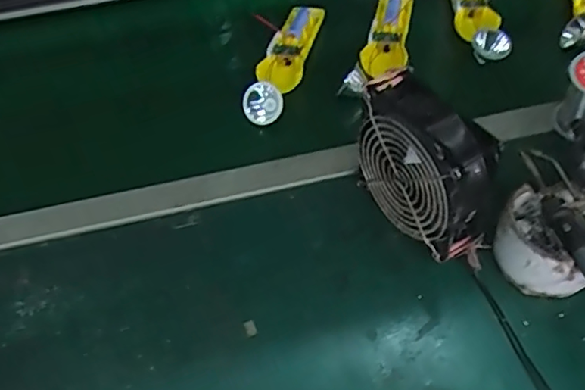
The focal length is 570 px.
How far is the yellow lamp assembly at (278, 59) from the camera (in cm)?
67.4
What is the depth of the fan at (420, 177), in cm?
48.1
